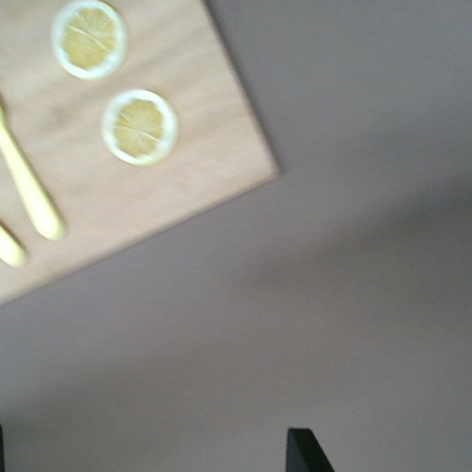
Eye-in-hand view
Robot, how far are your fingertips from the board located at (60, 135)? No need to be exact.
0.31 m

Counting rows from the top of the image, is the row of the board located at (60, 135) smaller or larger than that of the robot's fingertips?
smaller

